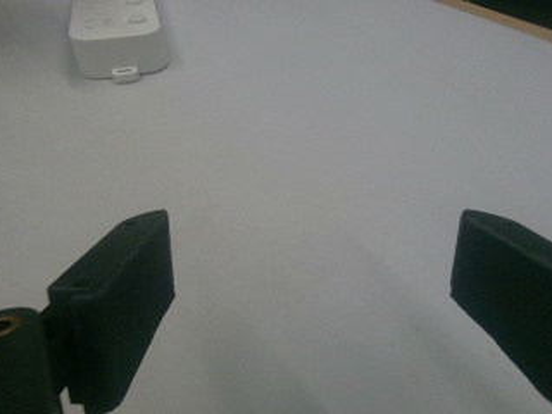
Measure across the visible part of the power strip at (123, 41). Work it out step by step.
Actual size: about 6.6 cm
Opposite edges: (71, 41), (164, 41)
Size in the image = 164 - 71 = 93 px
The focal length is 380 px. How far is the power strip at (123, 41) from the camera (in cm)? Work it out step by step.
Distance from the camera = focal length * actual size / size in the image = 380 * 6.6 / 93 = 27.0 cm
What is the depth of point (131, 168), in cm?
22.2
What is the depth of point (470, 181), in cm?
22.3
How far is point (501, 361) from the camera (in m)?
0.149
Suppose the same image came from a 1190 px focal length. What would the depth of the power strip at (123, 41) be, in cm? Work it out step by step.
Distance from the camera = focal length * actual size / size in the image = 1190 * 6.6 / 93 = 84.5 cm
